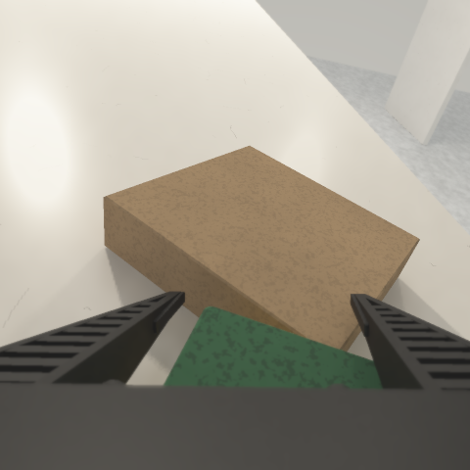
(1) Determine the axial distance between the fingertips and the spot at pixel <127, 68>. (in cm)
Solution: 26.2 cm from the fingertips.
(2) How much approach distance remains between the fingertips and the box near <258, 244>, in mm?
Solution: The box near <258, 244> is 23 mm ahead.
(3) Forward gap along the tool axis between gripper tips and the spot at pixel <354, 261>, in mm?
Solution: Roughly 30 mm ahead of the tips.
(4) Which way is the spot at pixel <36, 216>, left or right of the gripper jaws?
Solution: Going by the photo, left.
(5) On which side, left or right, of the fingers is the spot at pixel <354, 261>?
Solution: Hmm, right.
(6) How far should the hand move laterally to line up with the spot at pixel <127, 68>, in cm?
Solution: Around 15.6 cm left.
